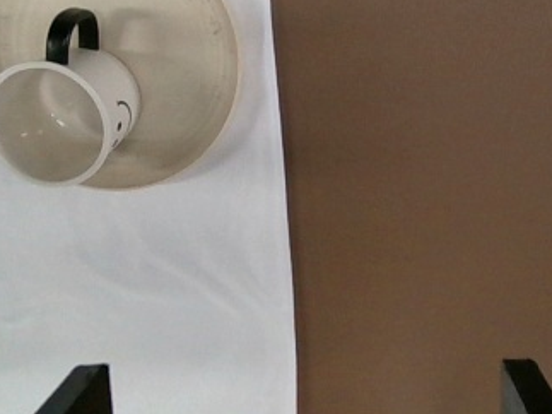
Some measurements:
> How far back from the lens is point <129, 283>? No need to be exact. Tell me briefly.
It's roughly 64 cm from the lens.
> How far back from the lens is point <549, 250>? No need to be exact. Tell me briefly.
It's roughly 58 cm from the lens.
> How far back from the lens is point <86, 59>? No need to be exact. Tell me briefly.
It's roughly 52 cm from the lens.
